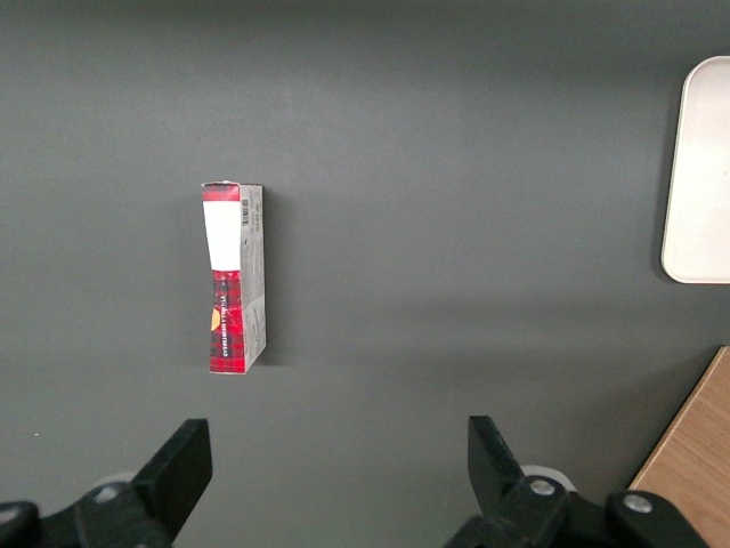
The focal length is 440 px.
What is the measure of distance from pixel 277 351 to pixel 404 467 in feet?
0.771

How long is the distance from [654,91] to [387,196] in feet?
1.081

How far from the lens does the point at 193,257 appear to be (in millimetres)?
545

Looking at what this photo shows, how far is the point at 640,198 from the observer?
53.2 centimetres

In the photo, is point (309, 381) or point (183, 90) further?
point (309, 381)

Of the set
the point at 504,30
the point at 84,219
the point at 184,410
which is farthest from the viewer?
the point at 184,410

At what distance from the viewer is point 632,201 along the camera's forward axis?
53.3 centimetres

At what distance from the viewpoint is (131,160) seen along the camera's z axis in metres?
0.521

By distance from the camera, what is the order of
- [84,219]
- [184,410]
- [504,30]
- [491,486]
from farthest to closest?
[184,410]
[84,219]
[504,30]
[491,486]

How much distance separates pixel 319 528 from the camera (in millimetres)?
617

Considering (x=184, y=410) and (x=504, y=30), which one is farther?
(x=184, y=410)

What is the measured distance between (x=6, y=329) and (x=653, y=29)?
2.696 feet

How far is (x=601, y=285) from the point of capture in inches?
21.74

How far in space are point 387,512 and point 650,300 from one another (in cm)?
44.8

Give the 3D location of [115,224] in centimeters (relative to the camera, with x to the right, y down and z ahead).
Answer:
(-30.7, -6.8, 53.6)

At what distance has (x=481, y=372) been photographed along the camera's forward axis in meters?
0.575

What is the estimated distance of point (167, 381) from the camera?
0.576 meters

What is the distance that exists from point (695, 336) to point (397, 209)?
416mm

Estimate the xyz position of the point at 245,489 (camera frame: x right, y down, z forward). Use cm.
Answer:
(-16.9, 28.8, 60.8)

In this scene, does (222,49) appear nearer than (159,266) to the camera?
Yes

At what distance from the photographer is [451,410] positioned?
58.5 centimetres

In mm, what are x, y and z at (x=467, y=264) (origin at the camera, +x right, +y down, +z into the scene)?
(122, -19, 548)

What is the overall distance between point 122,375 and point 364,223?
14.62 inches
